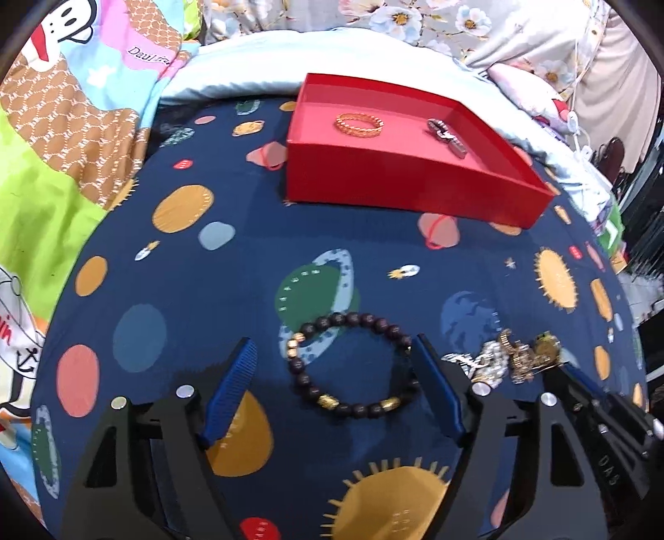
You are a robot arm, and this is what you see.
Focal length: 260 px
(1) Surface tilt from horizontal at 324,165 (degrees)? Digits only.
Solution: 87
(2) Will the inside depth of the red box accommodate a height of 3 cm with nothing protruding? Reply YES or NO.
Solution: YES
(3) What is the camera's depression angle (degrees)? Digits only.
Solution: 55
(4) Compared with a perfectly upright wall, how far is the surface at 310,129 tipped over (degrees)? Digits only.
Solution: 88
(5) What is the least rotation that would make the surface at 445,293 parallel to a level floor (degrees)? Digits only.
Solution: 0
